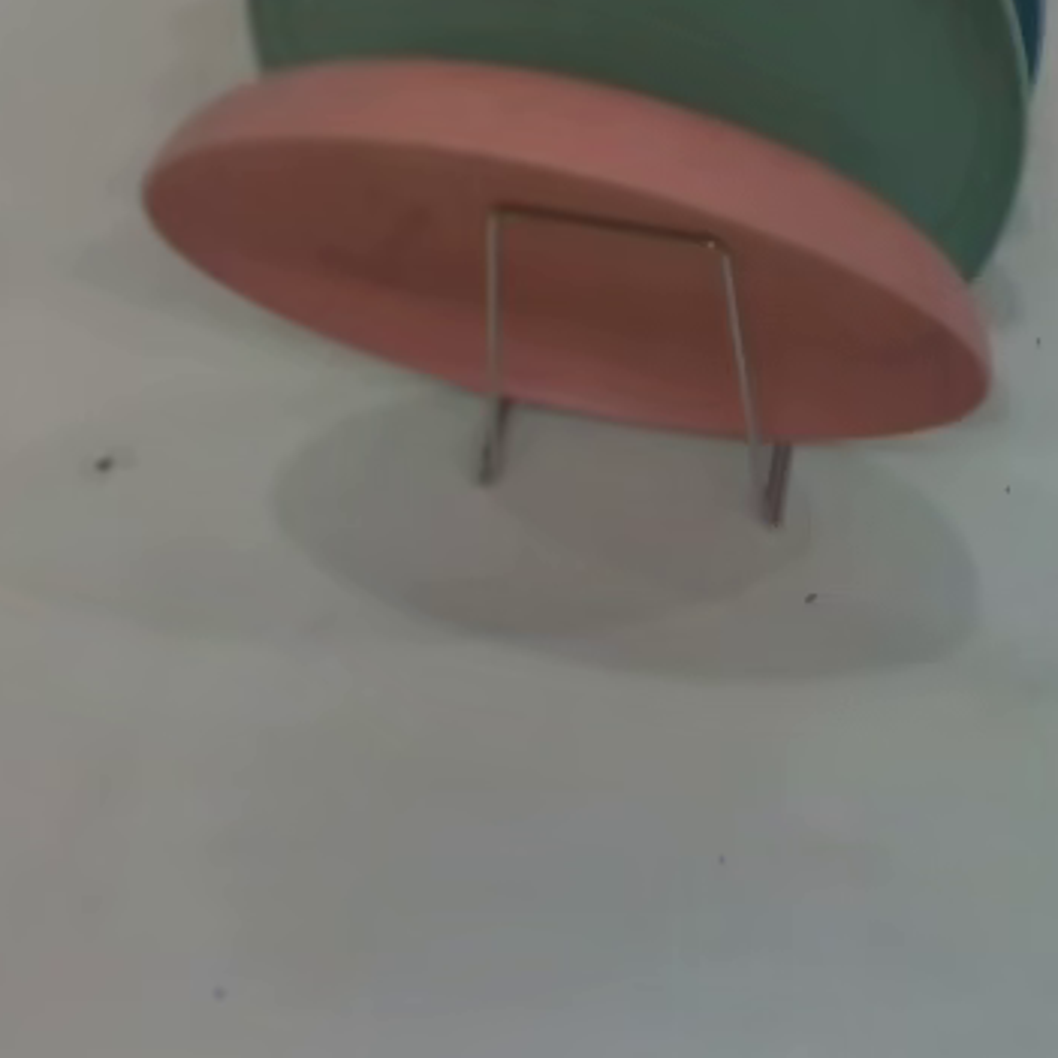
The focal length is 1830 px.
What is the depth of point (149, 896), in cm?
46.5
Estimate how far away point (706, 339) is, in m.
0.50
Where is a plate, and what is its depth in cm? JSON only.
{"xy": [330, 191], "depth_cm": 44.0}
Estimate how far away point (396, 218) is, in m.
0.46
